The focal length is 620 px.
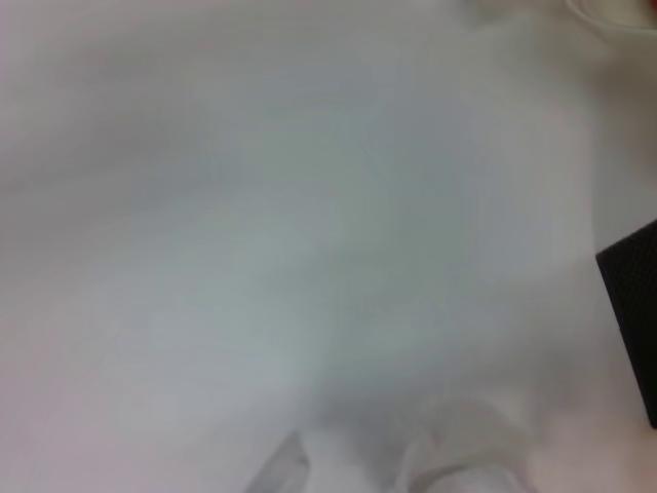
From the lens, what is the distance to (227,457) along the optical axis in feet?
0.75

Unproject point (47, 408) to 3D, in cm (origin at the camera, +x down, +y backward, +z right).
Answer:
(5.9, -23.0, -10.5)

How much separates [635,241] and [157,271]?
17.9 cm

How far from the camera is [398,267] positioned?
9.83 inches

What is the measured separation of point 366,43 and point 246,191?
8.6 cm

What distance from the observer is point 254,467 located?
228 millimetres

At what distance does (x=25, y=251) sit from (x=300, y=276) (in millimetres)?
107

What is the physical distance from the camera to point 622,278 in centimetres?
23.8

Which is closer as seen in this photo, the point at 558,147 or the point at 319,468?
the point at 319,468

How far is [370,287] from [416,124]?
2.91 inches

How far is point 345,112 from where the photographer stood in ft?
0.87

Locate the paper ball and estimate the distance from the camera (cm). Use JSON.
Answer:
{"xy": [463, 451], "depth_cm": 23.3}

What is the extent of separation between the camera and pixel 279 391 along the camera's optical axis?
0.23 meters

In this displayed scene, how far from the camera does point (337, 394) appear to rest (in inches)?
9.29

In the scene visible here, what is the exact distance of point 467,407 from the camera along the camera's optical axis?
23.7 cm

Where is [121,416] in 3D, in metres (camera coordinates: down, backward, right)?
(0.062, -0.230, -0.079)
